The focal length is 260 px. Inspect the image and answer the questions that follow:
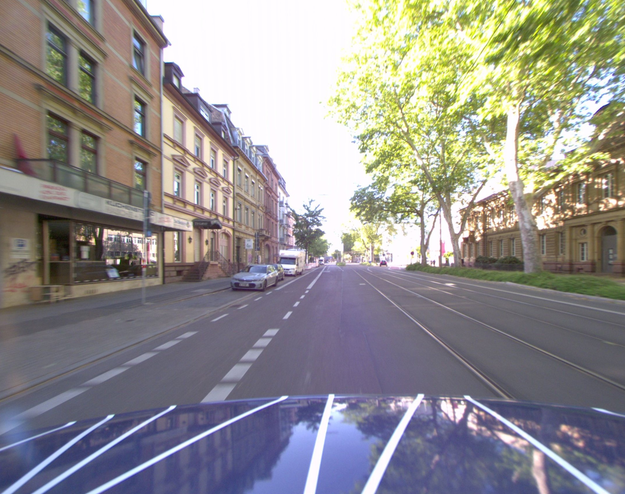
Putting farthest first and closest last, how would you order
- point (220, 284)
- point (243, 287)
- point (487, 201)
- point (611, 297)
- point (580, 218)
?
point (487, 201)
point (580, 218)
point (220, 284)
point (243, 287)
point (611, 297)

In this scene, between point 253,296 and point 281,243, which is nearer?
point 253,296

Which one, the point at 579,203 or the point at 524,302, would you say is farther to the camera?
the point at 579,203

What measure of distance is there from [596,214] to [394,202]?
20.4 meters

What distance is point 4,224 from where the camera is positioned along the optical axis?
9090mm

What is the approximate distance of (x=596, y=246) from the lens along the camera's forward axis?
2032cm

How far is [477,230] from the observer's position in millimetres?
39786

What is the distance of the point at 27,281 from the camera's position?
377 inches

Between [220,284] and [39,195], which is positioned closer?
[39,195]

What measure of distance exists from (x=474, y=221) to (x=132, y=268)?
4449cm

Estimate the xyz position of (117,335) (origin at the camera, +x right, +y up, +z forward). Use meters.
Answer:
(-4.50, -2.08, 6.40)

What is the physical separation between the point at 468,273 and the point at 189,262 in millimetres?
21782

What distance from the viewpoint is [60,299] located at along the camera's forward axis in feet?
32.3

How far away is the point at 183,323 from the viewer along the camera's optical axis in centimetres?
775

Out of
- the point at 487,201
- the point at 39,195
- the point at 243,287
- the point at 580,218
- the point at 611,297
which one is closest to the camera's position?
the point at 39,195

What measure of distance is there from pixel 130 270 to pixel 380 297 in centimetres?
1389

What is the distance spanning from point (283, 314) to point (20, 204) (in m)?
9.38

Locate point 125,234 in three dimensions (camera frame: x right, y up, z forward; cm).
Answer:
(-973, 60, 1469)

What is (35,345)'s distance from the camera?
5.56m

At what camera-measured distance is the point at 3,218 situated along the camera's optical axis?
909cm

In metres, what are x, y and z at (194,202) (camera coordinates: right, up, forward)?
(-8.54, 3.18, 20.32)

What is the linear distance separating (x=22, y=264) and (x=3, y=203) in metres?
2.00

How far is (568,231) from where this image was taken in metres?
22.8
